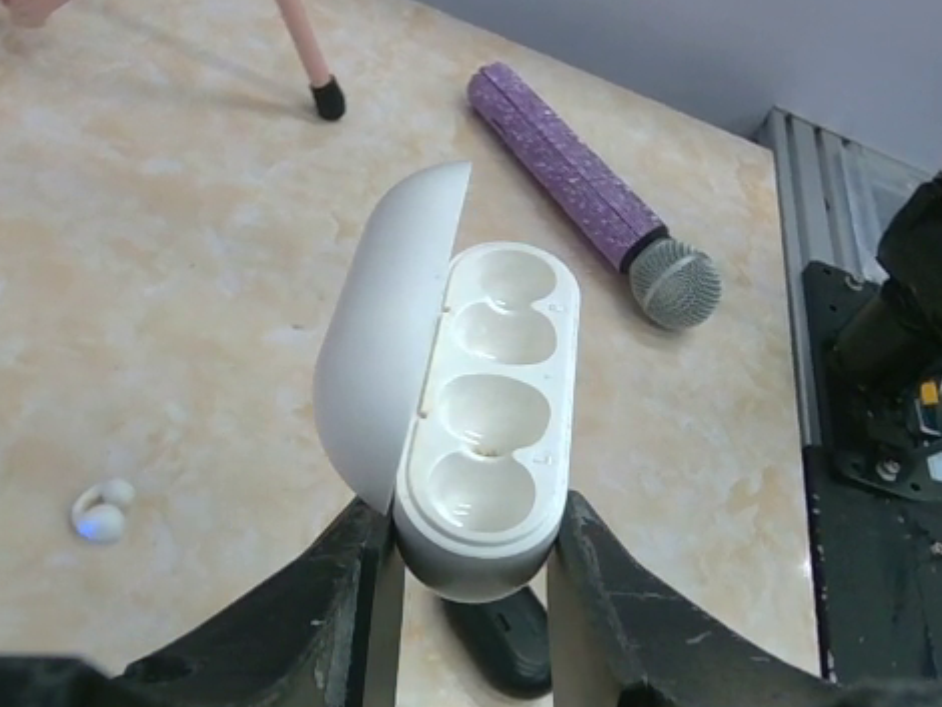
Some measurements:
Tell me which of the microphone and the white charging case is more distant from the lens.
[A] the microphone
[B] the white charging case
A

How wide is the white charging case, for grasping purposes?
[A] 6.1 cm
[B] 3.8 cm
B

